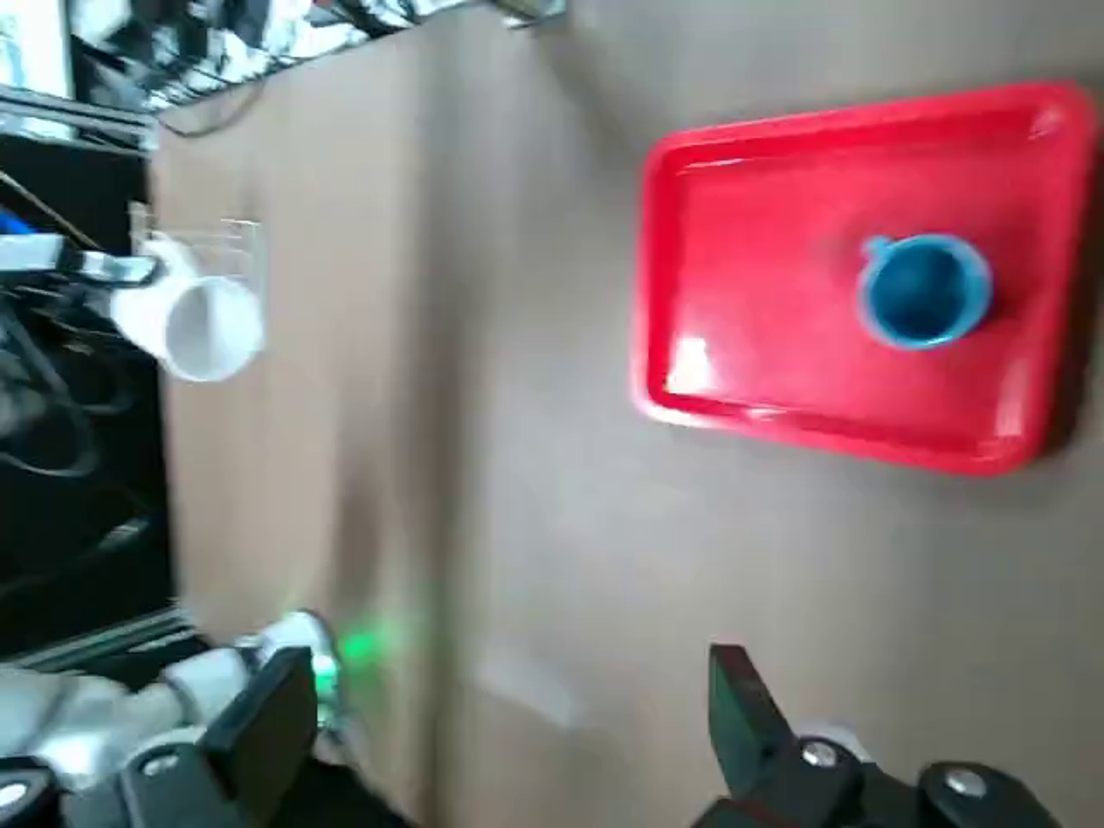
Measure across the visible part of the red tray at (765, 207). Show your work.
True size ≈ 26.0 cm
Edge pixels: (847, 451), (874, 105)
Apparent size = √((874 - 847)² + (451 - 105)²) = 347 px
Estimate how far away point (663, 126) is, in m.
0.637
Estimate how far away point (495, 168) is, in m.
0.786
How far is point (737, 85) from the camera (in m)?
0.584
